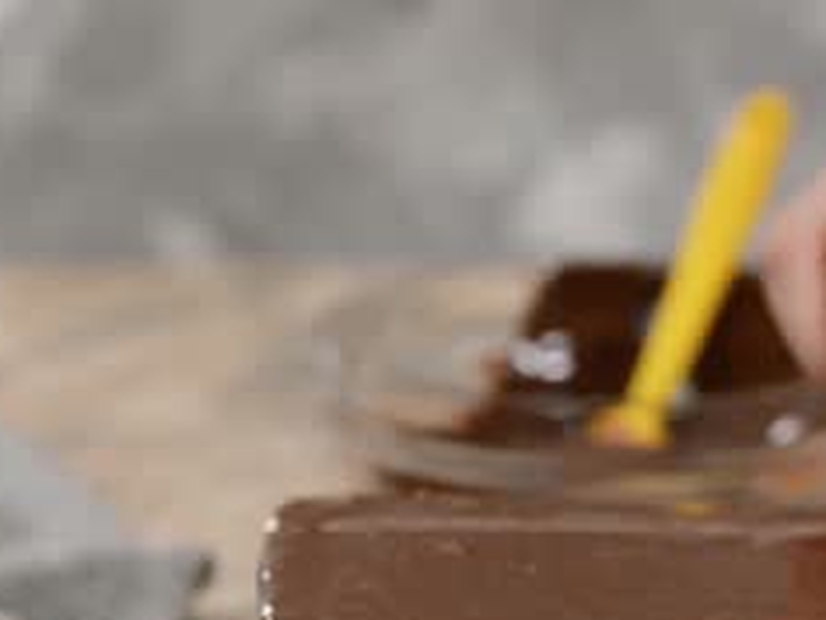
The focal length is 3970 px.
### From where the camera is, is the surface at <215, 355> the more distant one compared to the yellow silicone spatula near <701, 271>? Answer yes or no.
yes

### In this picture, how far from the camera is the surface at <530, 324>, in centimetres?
roughly 138 cm

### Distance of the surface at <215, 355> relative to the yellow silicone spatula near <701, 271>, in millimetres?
roughly 332 mm

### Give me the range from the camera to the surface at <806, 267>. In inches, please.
roughly 48 in

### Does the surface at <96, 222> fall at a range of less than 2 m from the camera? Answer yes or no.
yes

